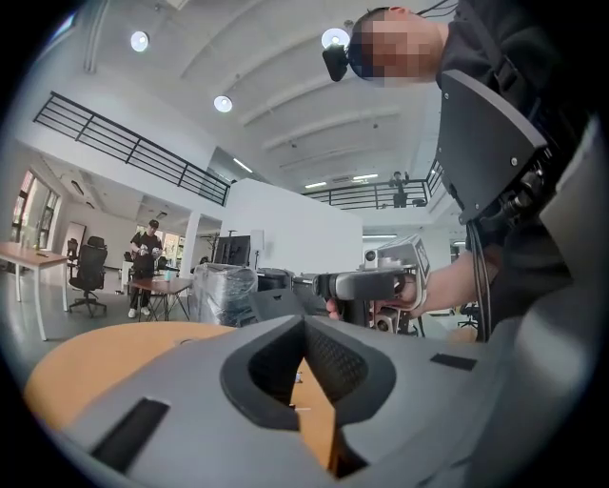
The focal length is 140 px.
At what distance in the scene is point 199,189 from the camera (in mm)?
4278

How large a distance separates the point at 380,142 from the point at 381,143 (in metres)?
0.074

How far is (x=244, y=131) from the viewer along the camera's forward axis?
5.513m

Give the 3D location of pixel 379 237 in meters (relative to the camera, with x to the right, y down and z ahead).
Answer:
(2.996, -0.129, 5.350)

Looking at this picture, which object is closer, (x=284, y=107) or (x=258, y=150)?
(x=284, y=107)

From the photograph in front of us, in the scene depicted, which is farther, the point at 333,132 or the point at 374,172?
the point at 374,172

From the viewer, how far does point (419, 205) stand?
13.355ft

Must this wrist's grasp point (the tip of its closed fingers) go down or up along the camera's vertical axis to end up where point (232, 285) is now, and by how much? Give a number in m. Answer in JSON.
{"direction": "down", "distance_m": 0.455}

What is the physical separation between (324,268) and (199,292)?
89.92 inches

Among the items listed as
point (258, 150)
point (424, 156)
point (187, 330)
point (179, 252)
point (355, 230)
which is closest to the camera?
point (187, 330)

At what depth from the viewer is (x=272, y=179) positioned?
7.745 meters

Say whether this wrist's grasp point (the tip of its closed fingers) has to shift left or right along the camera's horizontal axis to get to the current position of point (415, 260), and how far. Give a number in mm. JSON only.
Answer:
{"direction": "right", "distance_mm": 163}

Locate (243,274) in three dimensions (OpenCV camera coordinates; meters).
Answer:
(-0.744, 0.403, 1.658)

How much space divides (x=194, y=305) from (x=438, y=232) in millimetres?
7415

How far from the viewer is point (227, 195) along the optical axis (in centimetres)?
528.3

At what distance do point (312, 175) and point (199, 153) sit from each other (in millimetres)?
6127

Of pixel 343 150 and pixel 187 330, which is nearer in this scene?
pixel 187 330

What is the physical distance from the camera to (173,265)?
286.65 inches

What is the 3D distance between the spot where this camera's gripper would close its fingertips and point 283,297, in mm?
1447

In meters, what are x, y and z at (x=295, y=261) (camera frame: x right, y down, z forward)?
(-0.199, 0.480, 3.319)

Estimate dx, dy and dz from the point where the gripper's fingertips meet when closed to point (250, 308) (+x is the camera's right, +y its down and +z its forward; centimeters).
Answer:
(-67.2, 78.7, 152.9)

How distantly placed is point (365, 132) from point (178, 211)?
8209mm

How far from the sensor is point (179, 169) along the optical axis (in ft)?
11.735

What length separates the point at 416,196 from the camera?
4.231 metres

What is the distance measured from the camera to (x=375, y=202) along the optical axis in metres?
4.787

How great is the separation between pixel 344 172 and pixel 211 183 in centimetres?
681.1

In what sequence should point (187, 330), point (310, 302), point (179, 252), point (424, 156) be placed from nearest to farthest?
point (187, 330) < point (310, 302) < point (424, 156) < point (179, 252)
